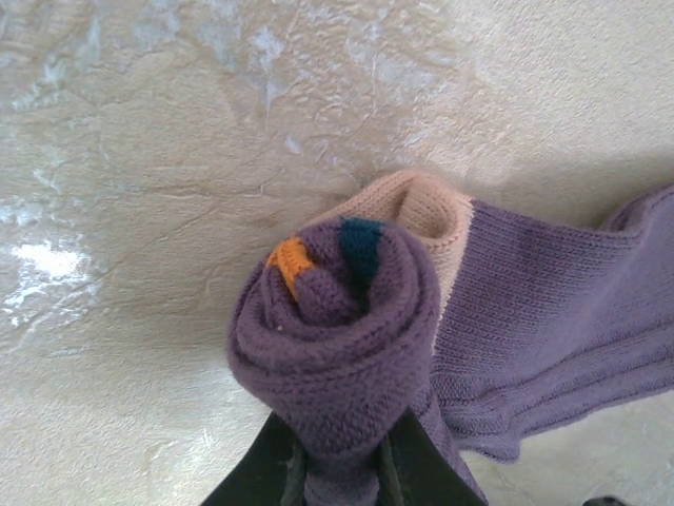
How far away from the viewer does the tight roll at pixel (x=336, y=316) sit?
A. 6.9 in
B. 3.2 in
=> B. 3.2 in
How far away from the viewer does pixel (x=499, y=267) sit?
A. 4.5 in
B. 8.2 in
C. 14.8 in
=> A. 4.5 in
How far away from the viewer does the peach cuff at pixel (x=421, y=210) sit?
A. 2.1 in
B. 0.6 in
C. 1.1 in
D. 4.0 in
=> D. 4.0 in
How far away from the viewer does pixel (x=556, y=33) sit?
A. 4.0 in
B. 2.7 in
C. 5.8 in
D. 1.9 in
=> A. 4.0 in
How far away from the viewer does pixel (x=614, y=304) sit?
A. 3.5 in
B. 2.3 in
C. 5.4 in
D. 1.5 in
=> C. 5.4 in
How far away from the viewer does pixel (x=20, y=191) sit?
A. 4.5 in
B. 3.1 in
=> B. 3.1 in
